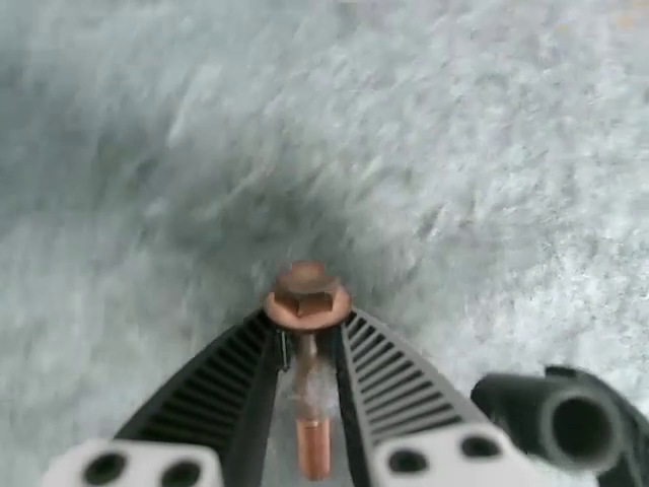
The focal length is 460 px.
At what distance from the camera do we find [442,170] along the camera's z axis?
187 millimetres

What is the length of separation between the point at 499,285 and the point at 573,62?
0.098m

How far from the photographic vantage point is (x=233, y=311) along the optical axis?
17.8cm

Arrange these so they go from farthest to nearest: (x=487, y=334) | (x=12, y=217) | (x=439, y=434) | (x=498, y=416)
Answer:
(x=487, y=334) > (x=12, y=217) > (x=498, y=416) > (x=439, y=434)

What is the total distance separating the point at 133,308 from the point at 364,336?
0.340 feet

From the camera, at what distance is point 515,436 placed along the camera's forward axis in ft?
0.321

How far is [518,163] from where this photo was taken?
0.630 ft

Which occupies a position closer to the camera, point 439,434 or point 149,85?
point 439,434

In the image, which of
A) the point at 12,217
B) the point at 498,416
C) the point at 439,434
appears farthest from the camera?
the point at 12,217

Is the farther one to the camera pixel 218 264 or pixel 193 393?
pixel 218 264

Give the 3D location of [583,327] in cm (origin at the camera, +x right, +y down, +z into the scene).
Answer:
(11.5, 3.8, 20.5)

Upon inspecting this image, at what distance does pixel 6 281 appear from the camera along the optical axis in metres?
0.163

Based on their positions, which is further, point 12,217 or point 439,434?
point 12,217

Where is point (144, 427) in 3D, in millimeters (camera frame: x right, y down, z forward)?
(-34, 35, 86)

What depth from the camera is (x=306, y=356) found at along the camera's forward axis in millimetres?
115

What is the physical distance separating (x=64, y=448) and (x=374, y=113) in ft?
0.570

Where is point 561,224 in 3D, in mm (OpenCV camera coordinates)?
(102, -8, 198)

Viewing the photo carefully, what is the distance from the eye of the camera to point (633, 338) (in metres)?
0.209

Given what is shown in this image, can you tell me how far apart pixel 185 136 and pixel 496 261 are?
13.5cm

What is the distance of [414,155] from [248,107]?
67 mm

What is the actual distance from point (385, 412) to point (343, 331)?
27mm

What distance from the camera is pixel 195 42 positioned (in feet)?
0.545

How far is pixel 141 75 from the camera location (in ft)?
0.539
